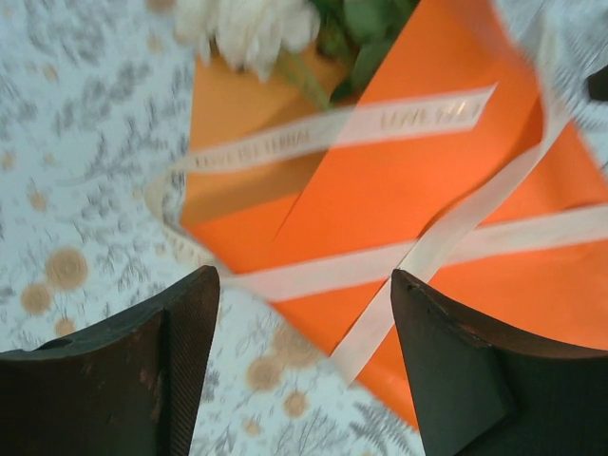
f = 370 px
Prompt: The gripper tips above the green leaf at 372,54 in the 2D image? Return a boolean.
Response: False.

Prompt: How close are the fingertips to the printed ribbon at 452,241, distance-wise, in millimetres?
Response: Something like 169 millimetres.

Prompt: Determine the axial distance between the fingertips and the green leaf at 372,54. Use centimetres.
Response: About 19.5 centimetres.

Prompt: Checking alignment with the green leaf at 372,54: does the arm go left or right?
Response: The answer is right.

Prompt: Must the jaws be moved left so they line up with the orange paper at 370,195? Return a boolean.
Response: False

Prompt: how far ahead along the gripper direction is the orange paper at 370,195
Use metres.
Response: That'd be 0.116 metres.

